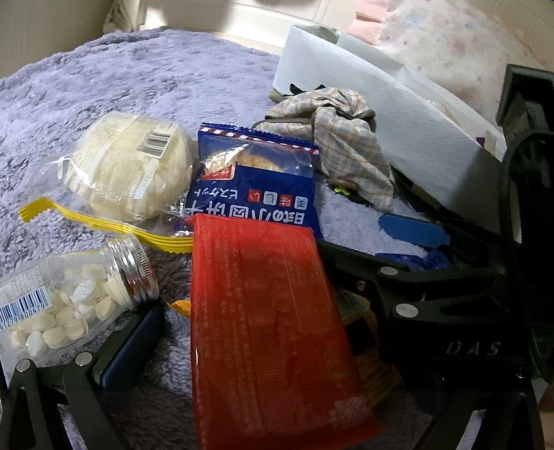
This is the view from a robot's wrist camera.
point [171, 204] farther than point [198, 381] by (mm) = 53
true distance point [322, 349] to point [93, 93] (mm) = 298
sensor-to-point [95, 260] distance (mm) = 76
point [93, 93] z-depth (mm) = 187
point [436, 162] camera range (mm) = 148
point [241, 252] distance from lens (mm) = 96
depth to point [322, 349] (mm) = 75
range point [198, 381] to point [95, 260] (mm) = 58
